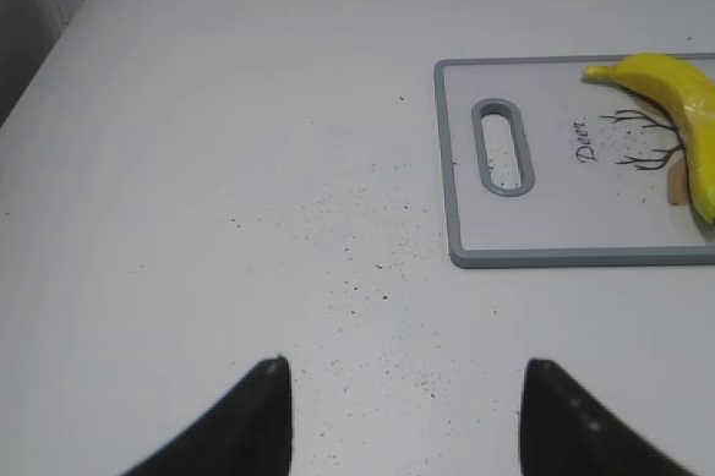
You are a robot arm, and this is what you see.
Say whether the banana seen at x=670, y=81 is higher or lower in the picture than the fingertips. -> higher
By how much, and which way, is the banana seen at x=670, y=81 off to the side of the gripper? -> right: 8.2 in
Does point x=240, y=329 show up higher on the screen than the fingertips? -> yep
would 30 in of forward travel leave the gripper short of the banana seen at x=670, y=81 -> nope
